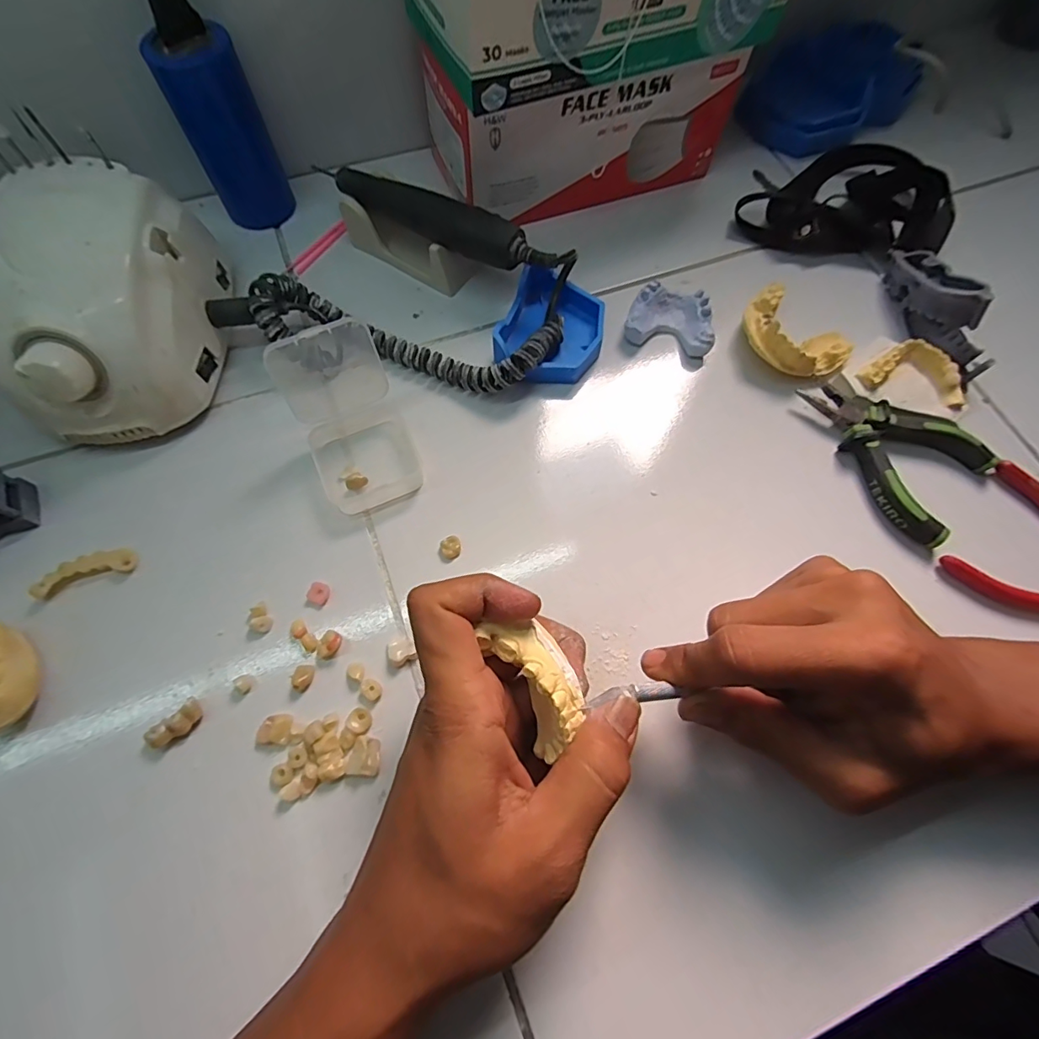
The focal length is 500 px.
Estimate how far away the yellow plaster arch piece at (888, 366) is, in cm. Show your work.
Edges: (855, 374), (965, 400)
Real size: about 7.2 cm
Size in pixels = sqrt((965 - 855)^2 + (400 - 374)^2) = 113 px
Depth = focal length * real size / size in pixels = 500 * 7.2 / 113 = 31.9 cm
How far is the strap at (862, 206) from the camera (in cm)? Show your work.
Edges: (734, 210), (955, 209)
Real size: about 16.9 cm
Size in pixels = sqrt((955 - 734)^2 + (210 - 209)^2) = 221 px
Depth = focal length * real size / size in pixels = 500 * 16.9 / 221 = 38.2 cm
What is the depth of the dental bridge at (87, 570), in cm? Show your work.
Edges: (29, 589), (136, 555)
Real size: about 6.1 cm
Size in pixels = sqrt((136 - 29)^2 + (589 - 555)^2) = 112 px
Depth = focal length * real size / size in pixels = 500 * 6.1 / 112 = 27.2 cm
